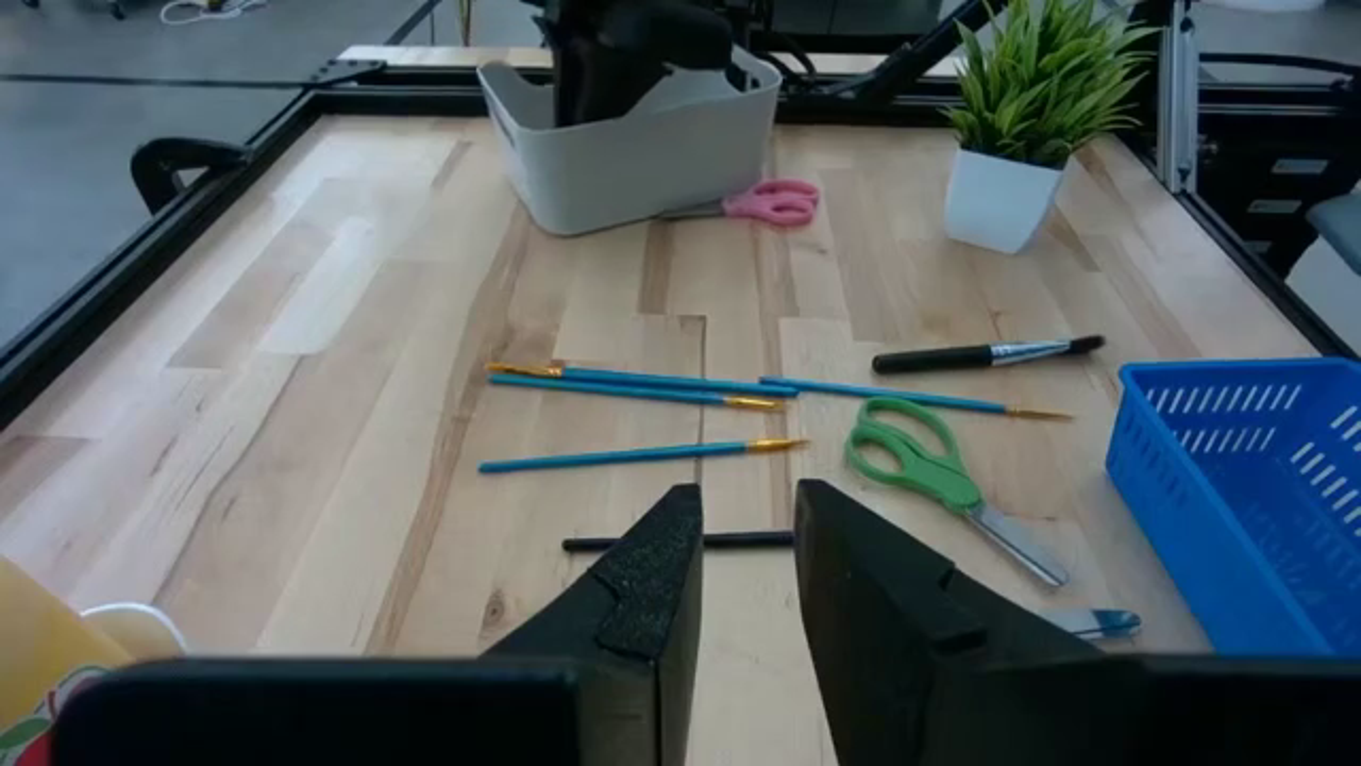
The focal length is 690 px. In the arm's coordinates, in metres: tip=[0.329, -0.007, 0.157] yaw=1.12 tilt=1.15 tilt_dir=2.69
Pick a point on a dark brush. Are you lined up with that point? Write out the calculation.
Dark brush: pixel (989, 352)
Where the gripper would land if it went straight down: below the picture
Gap right in the picture ≈ 0.161 m
Gap up in the picture ≈ 0.231 m
Picture right, in the arm's axes = (cos(yaw), sin(yaw)) = (cos(1.12), sin(1.12)) = (0.436, 0.900)
Picture up, in the arm's axes = (-sin(yaw), cos(yaw)) = (-0.900, 0.436)
Move = gap right × picture right + gap up × picture up = 0.161 × (0.436, 0.900) + 0.231 × (-0.900, 0.436) = (-0.138, 0.246) m
New position = tip + move = (0.329, -0.007) + (-0.138, 0.246) = (0.191, 0.239) m
Distance to move = √((-0.138)² + 0.246²) = 0.282 m
Lined up (within 0.02 m)? 0.282 ≥ 0.02, so no
